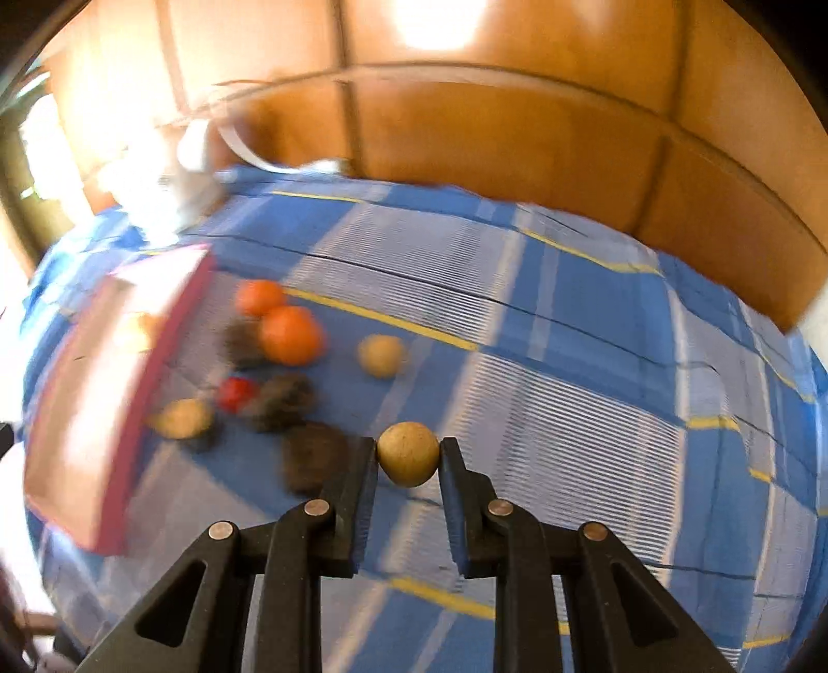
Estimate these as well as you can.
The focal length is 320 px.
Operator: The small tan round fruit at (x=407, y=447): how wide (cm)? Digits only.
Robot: 2.2
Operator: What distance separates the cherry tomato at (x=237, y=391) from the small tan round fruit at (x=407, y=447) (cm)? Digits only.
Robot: 13.7
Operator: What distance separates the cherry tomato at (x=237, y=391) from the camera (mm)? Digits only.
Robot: 186
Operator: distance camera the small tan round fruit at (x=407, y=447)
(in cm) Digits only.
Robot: 10.8
